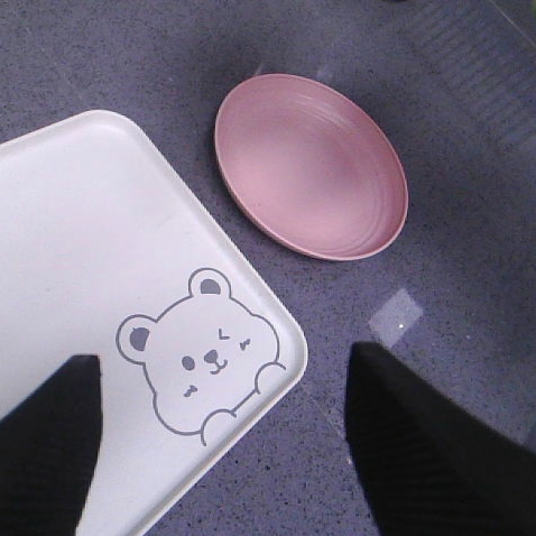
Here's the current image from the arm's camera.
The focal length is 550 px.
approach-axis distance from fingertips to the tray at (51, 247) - 26.7cm
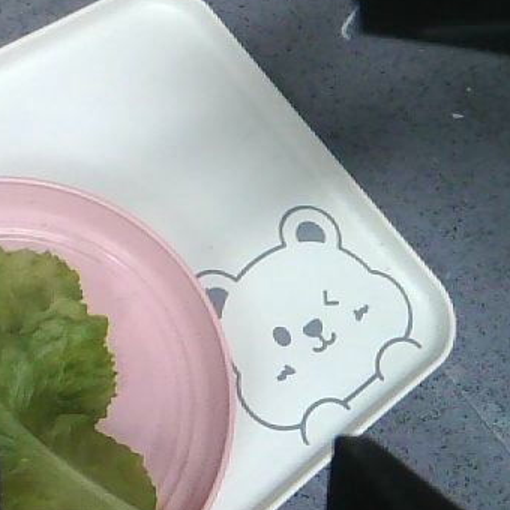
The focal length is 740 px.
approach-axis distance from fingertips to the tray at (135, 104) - 31.7cm
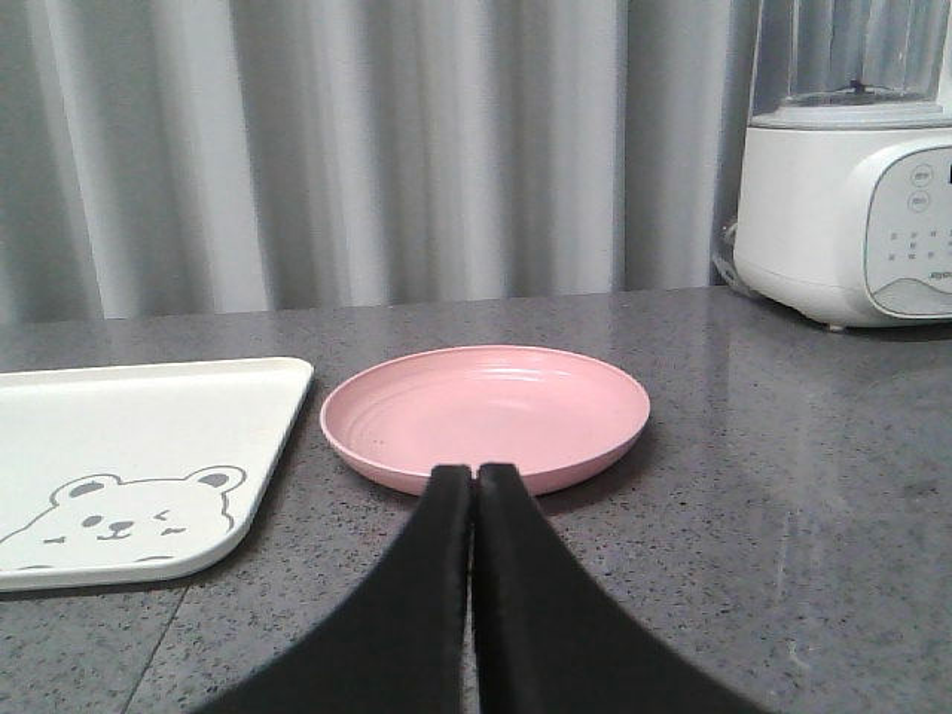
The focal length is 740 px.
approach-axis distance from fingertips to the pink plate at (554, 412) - 32.7cm
